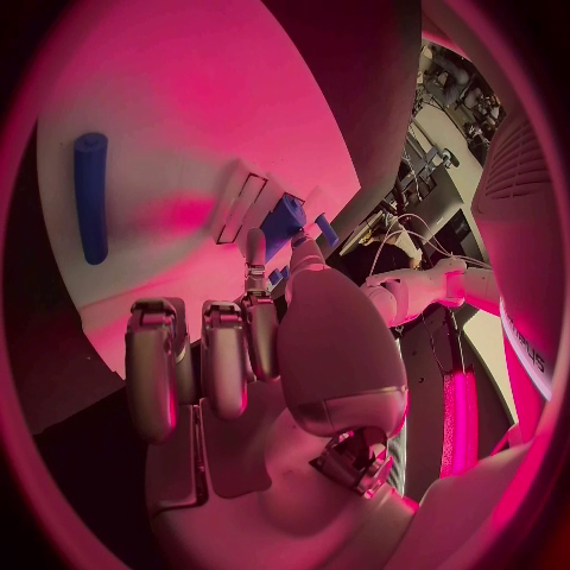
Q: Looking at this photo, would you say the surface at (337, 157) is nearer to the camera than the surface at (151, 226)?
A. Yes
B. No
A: B.
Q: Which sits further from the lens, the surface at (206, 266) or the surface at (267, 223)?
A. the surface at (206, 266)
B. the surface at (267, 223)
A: A.
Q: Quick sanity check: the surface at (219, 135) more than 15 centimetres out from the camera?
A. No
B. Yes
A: A.
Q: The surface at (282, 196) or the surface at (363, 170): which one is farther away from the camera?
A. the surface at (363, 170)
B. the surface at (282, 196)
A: A.
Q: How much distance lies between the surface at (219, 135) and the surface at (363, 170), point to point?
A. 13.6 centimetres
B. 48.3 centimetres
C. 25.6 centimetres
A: C.
